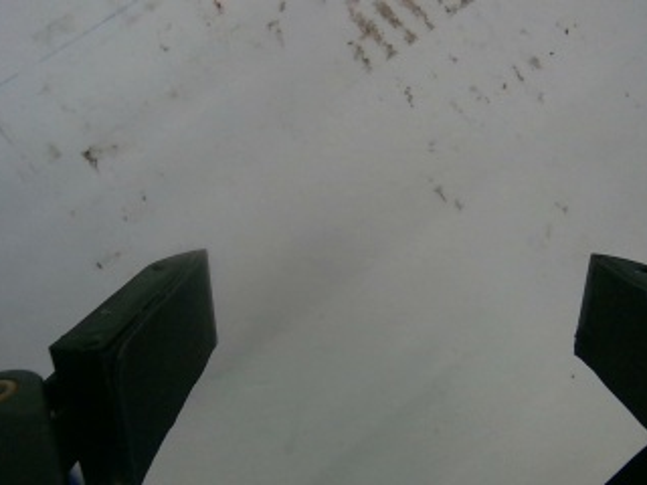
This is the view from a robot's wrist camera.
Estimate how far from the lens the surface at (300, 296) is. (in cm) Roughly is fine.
~19 cm.
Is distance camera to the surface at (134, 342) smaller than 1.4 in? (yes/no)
No.
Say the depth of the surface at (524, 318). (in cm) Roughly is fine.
~20 cm.
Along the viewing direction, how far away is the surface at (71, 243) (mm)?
~176 mm.
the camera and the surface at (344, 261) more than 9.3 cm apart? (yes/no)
Yes.
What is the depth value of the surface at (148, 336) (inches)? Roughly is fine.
~3 in.
